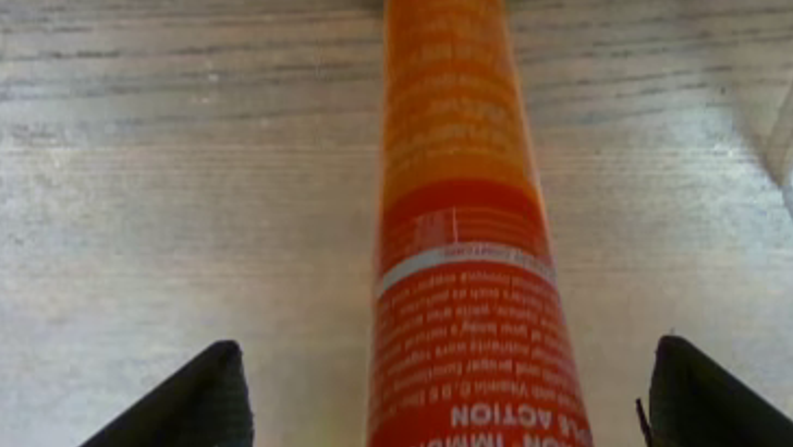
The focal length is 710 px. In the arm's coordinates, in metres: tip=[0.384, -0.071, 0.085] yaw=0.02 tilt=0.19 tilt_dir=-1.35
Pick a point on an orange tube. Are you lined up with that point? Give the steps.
Orange tube: at (480, 443)
Where the gripper would land: (438, 23)
Offset right in the picture ≈ 0.002 m
Offset up in the picture ≈ 0.019 m, after correcting for the viewing angle (in raw pixels, the point is below the landing spot)
Picture right, in the arm's axes = (cos(yaw), sin(yaw)) = (cos(0.02), sin(0.02)) = (1.000, 0.020)
Picture up, in the arm's axes = (-sin(yaw), cos(yaw)) = (-0.020, 1.000)
Move = offset right × picture right + offset up × picture up = 0.002 × (1.000, 0.020) + 0.019 × (-0.020, 1.000) = (0.002, 0.019) m
Goal = tip + move = (0.384, -0.071) + (0.002, 0.019) = (0.386, -0.052) m
Length of the move = √(0.002² + 0.019²) = 0.019 m
Lined up (within 0.02 m)? 0.019 < 0.02, so yes
